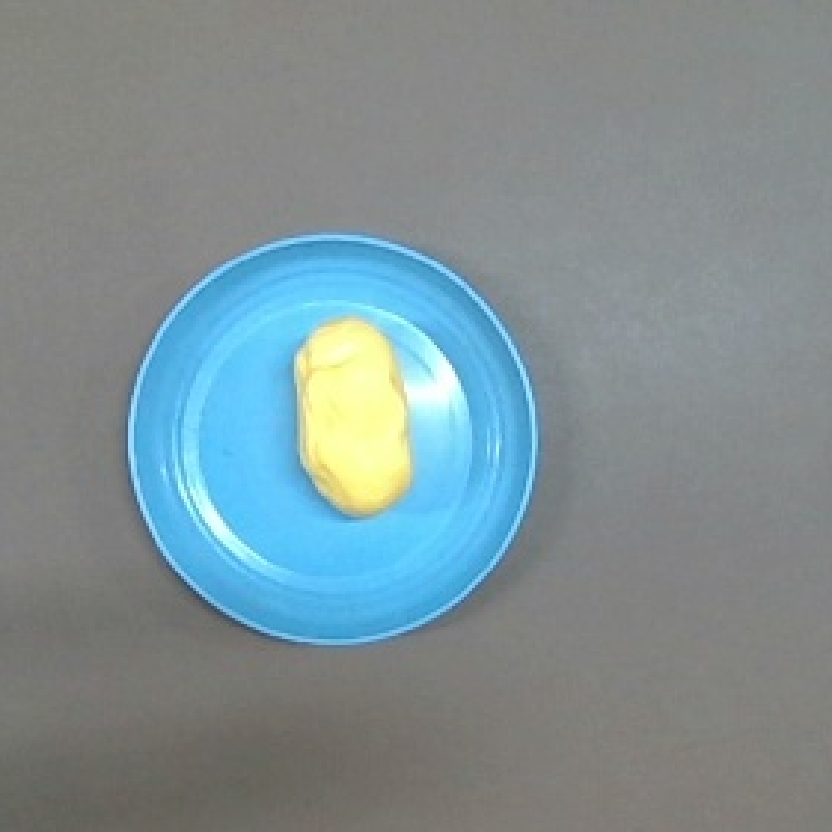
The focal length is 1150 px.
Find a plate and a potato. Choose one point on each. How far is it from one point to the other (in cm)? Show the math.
Plate: pixel (209, 459), depth ≈ 56.8 cm
Potato: pixel (358, 417), depth ≈ 51.7 cm
Difference in the image plane ≈ 7.7 cm
Depth difference = 56.8 − 51.7 = 5.1 cm
Distance = √(difference in the image plane² + depth difference²) = √(7.7² + 5.1²) = 9.2 cm
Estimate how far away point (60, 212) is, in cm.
56.6
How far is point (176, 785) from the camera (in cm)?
59.0
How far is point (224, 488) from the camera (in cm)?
56.9
